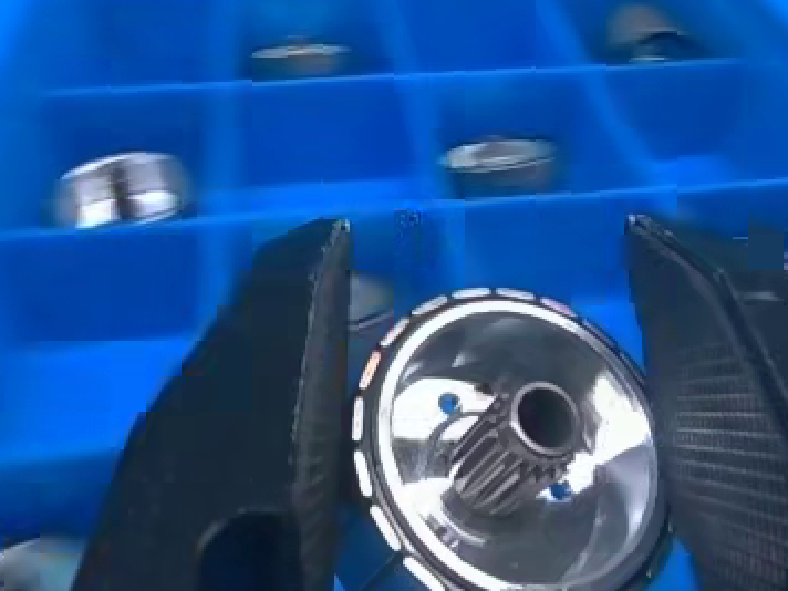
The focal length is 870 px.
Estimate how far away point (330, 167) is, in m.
0.244
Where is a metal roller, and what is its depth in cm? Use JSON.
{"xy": [510, 523], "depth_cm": 9.0}
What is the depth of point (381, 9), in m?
0.274
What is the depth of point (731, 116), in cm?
25.4
